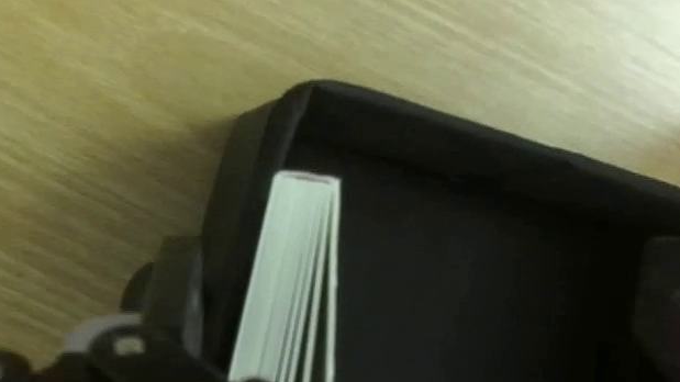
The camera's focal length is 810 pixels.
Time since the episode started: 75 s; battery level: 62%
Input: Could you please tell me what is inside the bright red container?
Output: The container is actually black, and it holds something that looks like a book or a stack of pages.
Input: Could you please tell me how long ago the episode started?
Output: 75 seconds ago
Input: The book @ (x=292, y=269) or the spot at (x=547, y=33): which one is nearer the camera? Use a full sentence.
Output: Between the book @ (x=292, y=269) and the spot at (x=547, y=33), the one more in the foreground is the book @ (x=292, y=269).
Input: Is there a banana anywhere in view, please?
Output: No, there is no banana in view.
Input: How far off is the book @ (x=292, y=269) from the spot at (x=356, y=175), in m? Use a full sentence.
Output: The segment joining the spot at (x=356, y=175) and the book @ (x=292, y=269) has a length of 0.111 meters.
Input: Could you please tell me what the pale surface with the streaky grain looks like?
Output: A wood-grain surface
